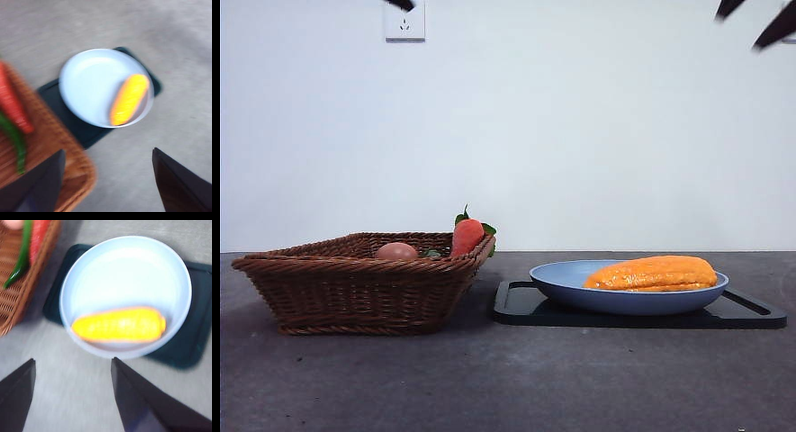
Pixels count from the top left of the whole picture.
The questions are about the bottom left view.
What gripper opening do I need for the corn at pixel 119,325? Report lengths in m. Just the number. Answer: 0.051
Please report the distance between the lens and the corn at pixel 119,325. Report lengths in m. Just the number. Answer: 0.316
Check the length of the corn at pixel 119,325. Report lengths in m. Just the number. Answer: 0.135
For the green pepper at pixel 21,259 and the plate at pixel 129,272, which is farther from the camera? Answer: green pepper
